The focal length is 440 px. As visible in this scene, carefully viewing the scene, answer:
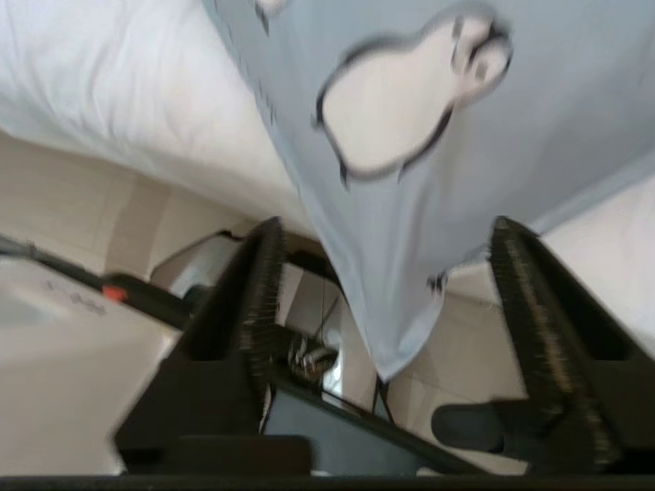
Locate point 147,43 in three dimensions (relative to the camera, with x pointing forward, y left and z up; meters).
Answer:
(0.425, 0.170, 0.193)

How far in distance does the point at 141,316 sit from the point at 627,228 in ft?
1.255

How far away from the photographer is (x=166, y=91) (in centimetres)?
42.4

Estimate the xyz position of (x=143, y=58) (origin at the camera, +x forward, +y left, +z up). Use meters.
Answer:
(0.428, 0.175, 0.179)

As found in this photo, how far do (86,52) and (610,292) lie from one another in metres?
0.521

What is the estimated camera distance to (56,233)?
1211 mm

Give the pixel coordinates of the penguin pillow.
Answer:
(393, 170)

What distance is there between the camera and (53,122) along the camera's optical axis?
19.59 inches

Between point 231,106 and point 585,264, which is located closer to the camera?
point 585,264

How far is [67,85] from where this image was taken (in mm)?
458

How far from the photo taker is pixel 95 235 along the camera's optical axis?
1205mm

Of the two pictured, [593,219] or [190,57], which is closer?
[593,219]

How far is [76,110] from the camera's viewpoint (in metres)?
0.463

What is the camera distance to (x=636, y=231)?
12.01 inches

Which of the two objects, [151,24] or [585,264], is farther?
[151,24]

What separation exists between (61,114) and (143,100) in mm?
107

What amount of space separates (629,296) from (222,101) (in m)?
0.374

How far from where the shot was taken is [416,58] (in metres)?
0.242
